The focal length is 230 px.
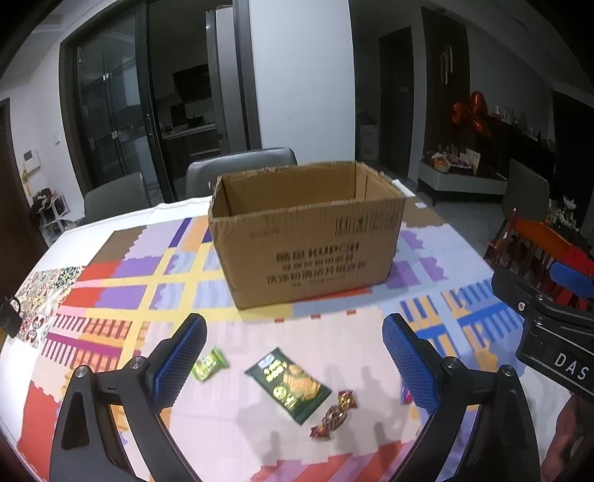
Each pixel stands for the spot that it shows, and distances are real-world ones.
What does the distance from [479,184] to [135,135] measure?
11.146 feet

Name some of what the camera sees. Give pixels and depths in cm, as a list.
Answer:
- table (111,223): 63.3 cm
- patchwork cloth (122,282): 37.8 cm
- open cardboard box (308,237): 25.6 cm
- green packet (288,384): 22.0 cm

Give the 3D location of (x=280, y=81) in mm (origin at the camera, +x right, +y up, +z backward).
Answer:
(-82, 987, -1052)

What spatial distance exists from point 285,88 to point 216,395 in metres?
1.418

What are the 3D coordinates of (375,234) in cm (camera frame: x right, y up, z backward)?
(10.1, 2.2, -27.1)

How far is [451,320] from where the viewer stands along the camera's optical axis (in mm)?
268

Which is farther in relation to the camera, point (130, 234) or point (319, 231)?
point (130, 234)

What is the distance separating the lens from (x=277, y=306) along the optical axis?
32.4 cm

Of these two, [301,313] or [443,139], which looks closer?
[301,313]

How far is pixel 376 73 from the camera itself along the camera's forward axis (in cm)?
253.6

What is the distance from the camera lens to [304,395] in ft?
0.689

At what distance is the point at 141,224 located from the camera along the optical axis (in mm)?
581

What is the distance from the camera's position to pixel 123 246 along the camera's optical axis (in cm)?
49.2

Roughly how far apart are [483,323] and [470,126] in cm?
271.5

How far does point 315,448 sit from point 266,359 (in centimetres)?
11.9

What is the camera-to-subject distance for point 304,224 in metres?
0.244

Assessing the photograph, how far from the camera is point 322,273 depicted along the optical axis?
297 millimetres

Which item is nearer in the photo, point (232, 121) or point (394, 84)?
point (232, 121)
